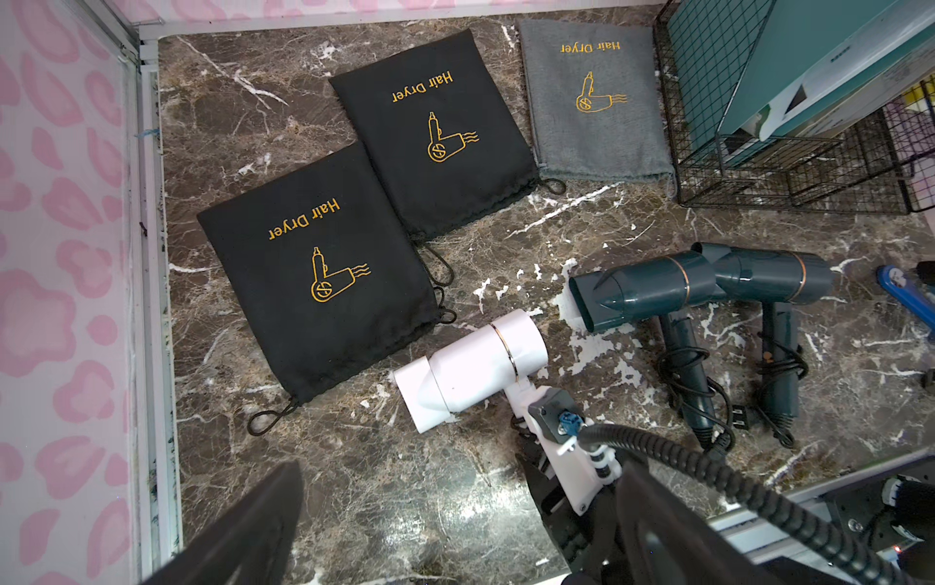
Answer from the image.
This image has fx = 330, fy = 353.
Q1. Please estimate the fingertips' distance from the dark teal hair dryer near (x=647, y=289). In centimetres, please. Return JSON.
A1. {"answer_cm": 36.3}

Q2. lateral offset of the black pouch near (x=323, y=264) from the gripper fingers (centimetres)? Return JSON. Positive means right.
A2. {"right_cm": -16.3}

Q3. How far must you still advance to be level with the black pouch near (x=323, y=264) (centimetres)? Return JSON.
A3. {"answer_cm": 30.9}

